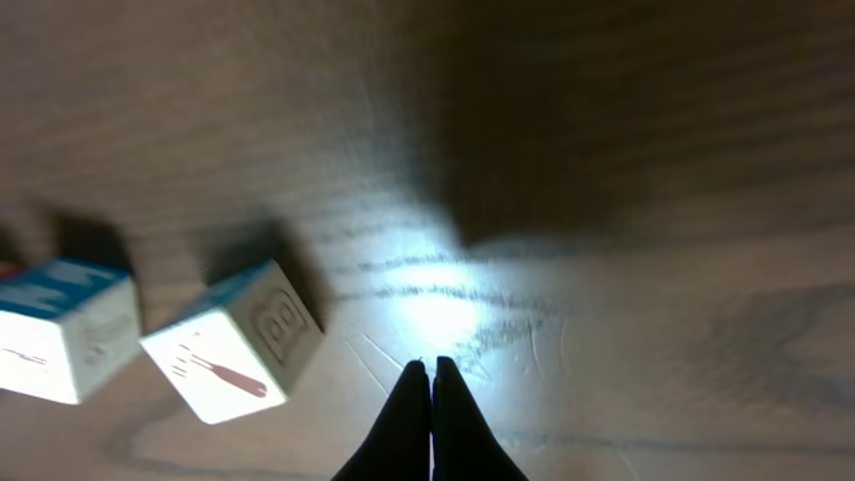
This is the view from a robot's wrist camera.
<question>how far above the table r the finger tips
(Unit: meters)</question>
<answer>The tips are 0.036 metres up.</answer>
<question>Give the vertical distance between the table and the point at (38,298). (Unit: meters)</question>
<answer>Its height is 0.022 metres.</answer>
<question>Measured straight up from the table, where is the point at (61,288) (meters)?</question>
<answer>Its height is 0.016 metres.</answer>
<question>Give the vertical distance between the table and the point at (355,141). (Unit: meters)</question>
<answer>Its height is 0.000 metres.</answer>
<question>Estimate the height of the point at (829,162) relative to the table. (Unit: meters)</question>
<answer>Its height is 0.000 metres.</answer>
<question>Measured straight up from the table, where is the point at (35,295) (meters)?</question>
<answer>It's 0.021 metres up.</answer>
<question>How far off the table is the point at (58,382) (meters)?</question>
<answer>Its height is 0.030 metres.</answer>
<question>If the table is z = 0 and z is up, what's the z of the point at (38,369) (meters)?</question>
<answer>It's 0.030 metres up.</answer>
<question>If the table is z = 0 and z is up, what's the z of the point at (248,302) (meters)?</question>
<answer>Its height is 0.020 metres.</answer>
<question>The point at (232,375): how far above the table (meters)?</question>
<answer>It's 0.029 metres up.</answer>
